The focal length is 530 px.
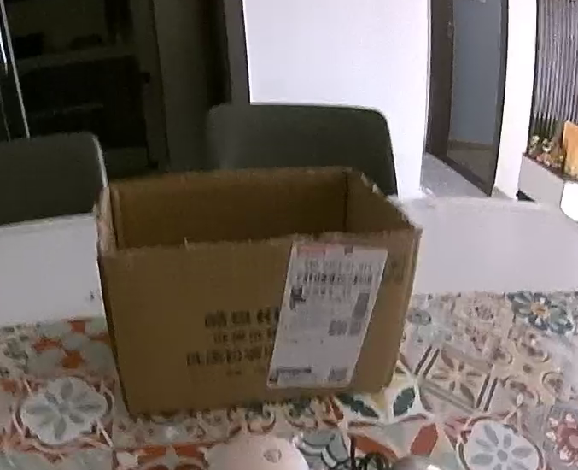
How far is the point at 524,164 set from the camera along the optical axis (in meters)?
2.801

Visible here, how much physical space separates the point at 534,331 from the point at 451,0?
3.752 m

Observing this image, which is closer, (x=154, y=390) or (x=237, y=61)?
(x=154, y=390)

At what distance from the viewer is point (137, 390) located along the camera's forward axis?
390 millimetres

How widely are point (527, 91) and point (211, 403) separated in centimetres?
294.6

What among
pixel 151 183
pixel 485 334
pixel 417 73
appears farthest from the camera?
pixel 417 73

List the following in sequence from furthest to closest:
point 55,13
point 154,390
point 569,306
point 55,13 > point 569,306 > point 154,390

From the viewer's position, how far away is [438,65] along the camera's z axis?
149.84 inches

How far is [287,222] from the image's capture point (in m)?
0.510

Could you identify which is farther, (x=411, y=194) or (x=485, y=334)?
(x=411, y=194)

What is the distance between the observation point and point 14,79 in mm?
1494

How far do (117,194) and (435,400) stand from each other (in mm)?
341

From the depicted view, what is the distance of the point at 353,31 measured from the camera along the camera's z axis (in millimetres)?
1614

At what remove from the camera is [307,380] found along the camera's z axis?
0.426 meters

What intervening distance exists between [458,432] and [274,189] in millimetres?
270

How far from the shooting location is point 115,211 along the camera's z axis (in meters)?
0.459

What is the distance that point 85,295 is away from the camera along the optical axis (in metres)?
0.576

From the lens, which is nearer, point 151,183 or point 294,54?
point 151,183

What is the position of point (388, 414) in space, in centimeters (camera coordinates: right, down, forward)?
(9.1, 14.7, 43.4)

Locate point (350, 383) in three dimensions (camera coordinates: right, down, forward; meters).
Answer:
(0.056, 0.123, 0.441)

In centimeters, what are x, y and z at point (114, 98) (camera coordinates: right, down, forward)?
(-92.0, -80.7, 281.7)

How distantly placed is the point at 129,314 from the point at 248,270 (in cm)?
9.1

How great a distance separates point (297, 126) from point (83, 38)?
83.15 inches
